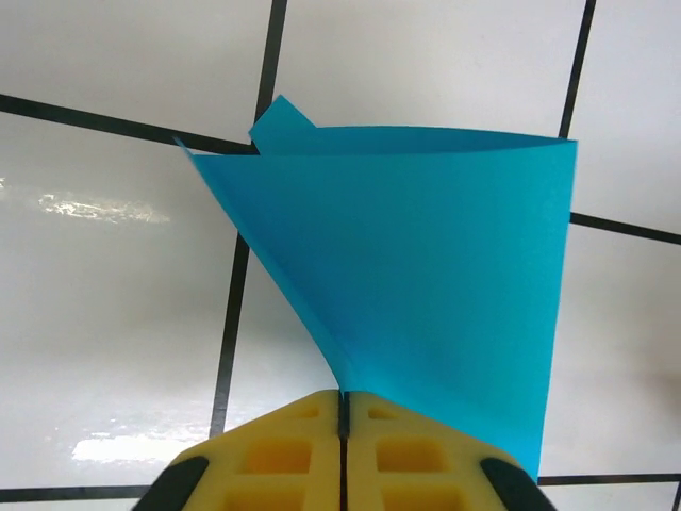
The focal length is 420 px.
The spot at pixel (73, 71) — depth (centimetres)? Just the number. 10.2
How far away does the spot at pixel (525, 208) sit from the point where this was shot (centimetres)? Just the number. 13.3
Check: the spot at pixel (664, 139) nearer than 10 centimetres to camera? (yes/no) No
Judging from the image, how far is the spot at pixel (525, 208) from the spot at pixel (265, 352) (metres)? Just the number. 0.093
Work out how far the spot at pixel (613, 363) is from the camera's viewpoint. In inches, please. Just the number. 6.4
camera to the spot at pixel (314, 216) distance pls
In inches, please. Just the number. 4.7
